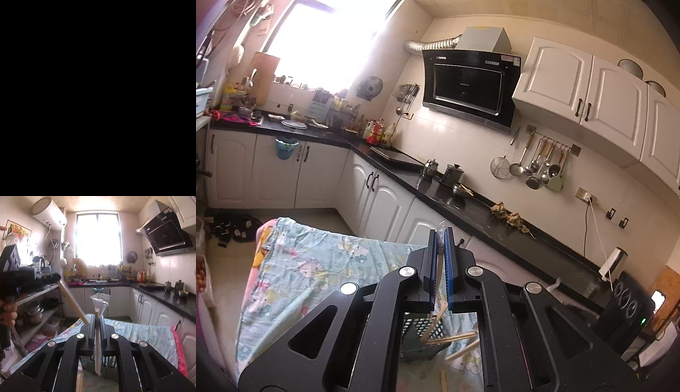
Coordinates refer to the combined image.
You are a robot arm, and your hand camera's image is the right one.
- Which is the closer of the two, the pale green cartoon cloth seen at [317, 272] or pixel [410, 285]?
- pixel [410, 285]
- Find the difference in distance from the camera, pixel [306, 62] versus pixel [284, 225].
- 62.7 centimetres
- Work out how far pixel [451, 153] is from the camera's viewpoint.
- 154.6 centimetres
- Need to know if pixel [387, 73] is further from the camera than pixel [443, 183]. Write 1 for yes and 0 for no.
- 1
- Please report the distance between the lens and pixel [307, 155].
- 113.5 centimetres
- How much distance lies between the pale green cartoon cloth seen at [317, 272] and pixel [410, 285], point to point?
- 51.1 centimetres
